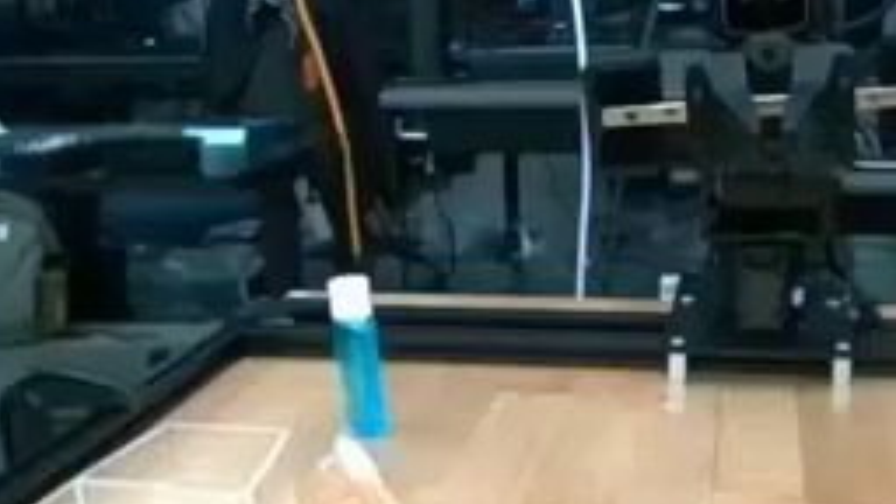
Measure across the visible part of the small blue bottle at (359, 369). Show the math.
Physical size ≈ 9.6 cm
Endpoints: (348, 274), (368, 438)
Apparent size = sqrt((368 - 348)^2 + (438 - 274)^2) = 165 px
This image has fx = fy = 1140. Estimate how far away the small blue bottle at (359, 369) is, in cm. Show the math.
Depth = focal length * physical size / apparent size = 1140 * 9.6 / 165 = 66.3 cm
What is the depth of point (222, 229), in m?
3.357
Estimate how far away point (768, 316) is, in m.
0.752
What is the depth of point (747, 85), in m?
0.557
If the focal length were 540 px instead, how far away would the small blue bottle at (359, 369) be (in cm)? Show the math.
Depth = focal length * physical size / apparent size = 540 * 9.6 / 165 = 31.4 cm
